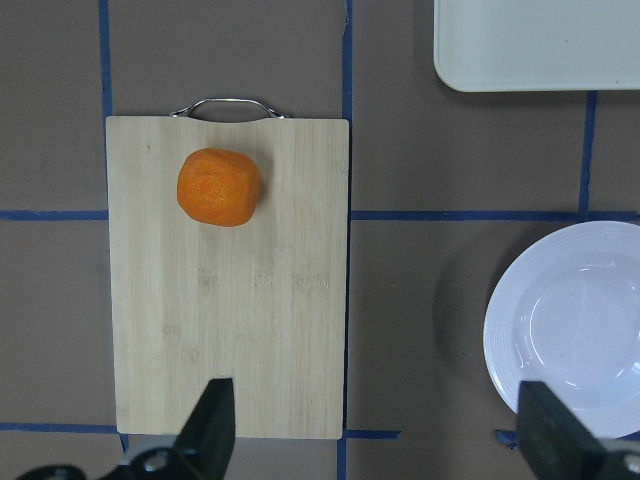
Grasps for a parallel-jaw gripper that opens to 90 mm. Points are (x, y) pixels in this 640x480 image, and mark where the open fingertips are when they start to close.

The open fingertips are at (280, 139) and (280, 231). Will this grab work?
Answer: No

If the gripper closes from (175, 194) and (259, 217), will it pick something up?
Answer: Yes

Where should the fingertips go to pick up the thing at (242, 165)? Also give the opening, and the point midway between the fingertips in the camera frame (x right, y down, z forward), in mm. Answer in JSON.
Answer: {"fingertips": [[173, 182], [267, 193]], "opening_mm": 90, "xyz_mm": [-96, -50, 434]}

